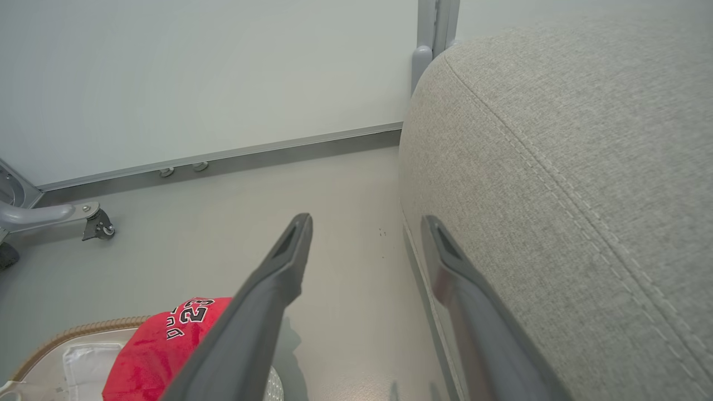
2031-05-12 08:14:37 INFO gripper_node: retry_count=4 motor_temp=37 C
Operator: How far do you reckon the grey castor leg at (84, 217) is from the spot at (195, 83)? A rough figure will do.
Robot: 37cm
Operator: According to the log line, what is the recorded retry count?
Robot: 4
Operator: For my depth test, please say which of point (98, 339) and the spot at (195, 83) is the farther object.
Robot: the spot at (195, 83)
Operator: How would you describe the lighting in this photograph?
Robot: The scene is lit evenly and brightly, with only soft shadows.
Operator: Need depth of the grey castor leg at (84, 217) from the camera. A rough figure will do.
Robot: 56cm
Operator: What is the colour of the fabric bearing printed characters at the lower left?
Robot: The fabric is bright red.
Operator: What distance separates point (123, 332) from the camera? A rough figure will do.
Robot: 31cm
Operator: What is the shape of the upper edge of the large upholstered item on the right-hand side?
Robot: Rounded and curved
